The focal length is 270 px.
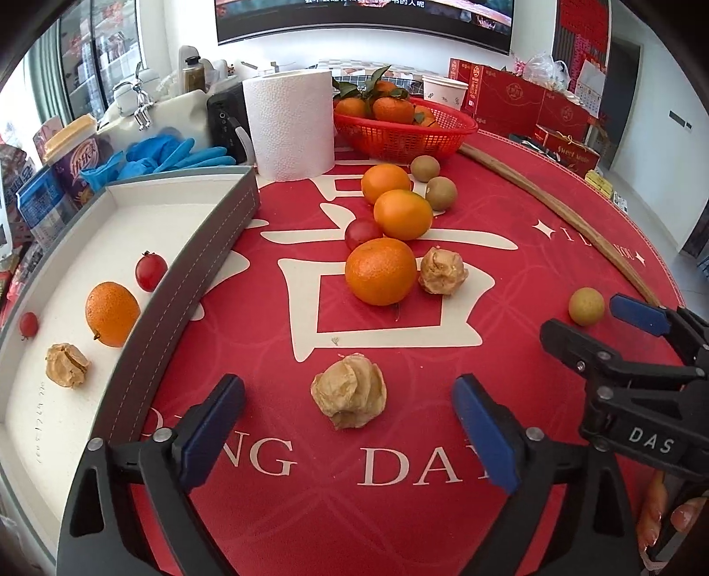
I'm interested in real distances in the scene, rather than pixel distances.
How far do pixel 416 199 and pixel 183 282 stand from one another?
0.141 metres

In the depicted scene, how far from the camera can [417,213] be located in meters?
0.153

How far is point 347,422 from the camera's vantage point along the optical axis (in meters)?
0.093

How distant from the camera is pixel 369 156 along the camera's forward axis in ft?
0.826

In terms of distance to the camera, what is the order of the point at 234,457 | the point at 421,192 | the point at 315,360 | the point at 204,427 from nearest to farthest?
the point at 204,427 → the point at 234,457 → the point at 315,360 → the point at 421,192

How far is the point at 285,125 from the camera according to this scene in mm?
182

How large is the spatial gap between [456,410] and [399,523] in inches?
2.15

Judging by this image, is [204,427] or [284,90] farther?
[284,90]

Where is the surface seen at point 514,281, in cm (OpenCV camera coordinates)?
(10.9, -1.4, 15.4)

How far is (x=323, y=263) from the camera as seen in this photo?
0.161 m

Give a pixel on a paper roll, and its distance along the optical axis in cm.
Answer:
[290, 129], 18.6 cm

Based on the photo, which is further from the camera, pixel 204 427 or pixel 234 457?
pixel 234 457

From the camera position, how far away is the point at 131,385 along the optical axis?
0.088 meters

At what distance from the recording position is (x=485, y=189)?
0.225 metres

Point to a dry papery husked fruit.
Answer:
(348, 396)

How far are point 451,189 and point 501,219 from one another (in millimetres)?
55

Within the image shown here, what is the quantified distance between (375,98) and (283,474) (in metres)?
0.310

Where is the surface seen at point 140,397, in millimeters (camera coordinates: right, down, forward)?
(-97, 44, 94)

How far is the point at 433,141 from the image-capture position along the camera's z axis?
8.20 inches

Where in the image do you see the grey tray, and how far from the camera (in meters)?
(212, 248), 0.143 meters
